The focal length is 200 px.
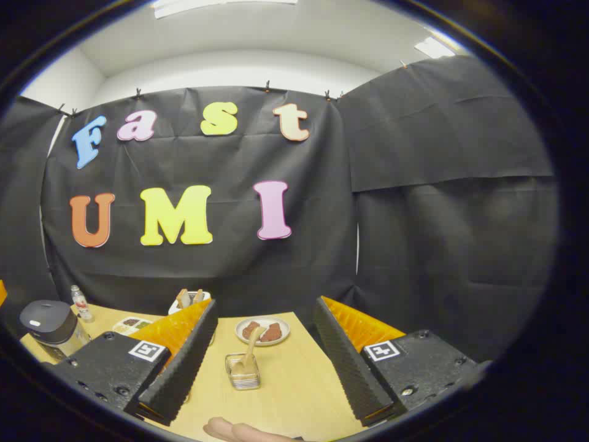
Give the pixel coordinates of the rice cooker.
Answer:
(50, 325)

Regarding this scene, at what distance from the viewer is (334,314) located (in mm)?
121

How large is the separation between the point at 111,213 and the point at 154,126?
56.5 cm

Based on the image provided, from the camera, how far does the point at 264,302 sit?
0.903m

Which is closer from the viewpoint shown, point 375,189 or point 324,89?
point 375,189

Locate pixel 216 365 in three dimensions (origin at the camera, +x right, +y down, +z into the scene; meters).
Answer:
(-0.203, 0.480, 0.393)

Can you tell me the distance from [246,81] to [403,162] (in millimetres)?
1059

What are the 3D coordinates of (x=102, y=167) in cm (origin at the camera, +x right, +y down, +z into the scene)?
(-96.9, -33.5, 61.5)

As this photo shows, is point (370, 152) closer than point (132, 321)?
No

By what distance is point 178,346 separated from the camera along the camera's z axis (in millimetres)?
68

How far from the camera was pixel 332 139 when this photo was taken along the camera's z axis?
3.518 feet

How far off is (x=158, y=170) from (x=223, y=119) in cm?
46.0

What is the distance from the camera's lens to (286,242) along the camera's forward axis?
95.5 centimetres

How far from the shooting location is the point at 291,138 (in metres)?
0.998

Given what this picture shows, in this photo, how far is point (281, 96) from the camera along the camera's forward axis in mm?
1011

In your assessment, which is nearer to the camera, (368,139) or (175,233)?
(175,233)

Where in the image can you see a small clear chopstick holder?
[243, 372]

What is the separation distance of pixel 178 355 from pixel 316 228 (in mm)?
964

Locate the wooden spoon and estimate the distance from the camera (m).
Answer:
[251, 347], 0.402 m

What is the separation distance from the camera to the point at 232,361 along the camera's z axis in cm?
36.1
